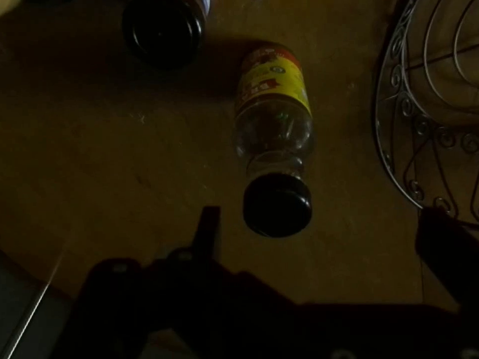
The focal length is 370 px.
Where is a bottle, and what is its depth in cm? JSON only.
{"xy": [273, 118], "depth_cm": 24.8}
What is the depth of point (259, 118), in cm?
25.0
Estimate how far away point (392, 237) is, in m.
0.498
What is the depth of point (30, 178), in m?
0.461
